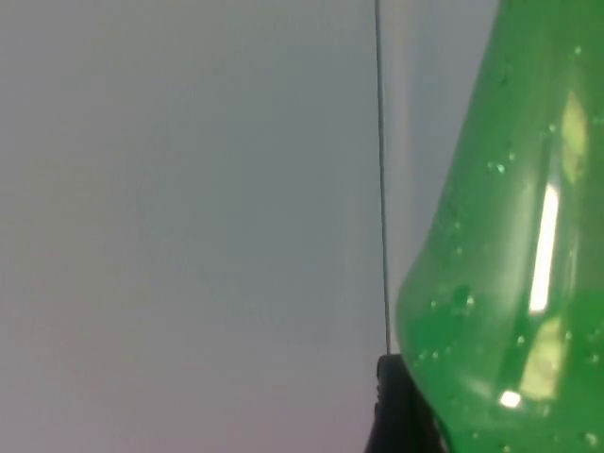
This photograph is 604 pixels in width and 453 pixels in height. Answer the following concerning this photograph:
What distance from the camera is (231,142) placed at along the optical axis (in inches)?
12.25

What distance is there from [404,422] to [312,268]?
0.255 meters

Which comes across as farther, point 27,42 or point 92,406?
point 92,406

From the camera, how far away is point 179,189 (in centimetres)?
30.5

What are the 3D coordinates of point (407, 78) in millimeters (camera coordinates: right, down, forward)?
(60, -93, 342)

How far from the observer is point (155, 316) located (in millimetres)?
312

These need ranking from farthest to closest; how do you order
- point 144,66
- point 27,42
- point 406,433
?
point 144,66 > point 27,42 > point 406,433

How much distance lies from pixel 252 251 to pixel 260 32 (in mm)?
118

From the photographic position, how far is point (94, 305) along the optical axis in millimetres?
298

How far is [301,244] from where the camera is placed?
0.337 metres

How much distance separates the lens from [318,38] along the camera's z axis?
1.050ft

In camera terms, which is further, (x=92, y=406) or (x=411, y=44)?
(x=411, y=44)

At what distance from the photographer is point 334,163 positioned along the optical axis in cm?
33.5

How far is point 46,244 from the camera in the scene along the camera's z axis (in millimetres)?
284

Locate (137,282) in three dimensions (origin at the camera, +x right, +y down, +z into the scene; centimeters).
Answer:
(-8.8, 2.4, 30.5)

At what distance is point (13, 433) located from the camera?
29.3cm

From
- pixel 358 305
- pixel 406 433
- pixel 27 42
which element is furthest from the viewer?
pixel 358 305

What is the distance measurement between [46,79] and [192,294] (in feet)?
0.421

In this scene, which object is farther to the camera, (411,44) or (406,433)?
(411,44)

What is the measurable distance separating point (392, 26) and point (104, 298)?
219 millimetres

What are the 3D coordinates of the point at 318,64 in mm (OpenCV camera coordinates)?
(7, -96, 322)

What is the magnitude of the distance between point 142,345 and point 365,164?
16.2 centimetres

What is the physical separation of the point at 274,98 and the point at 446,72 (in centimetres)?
10.8
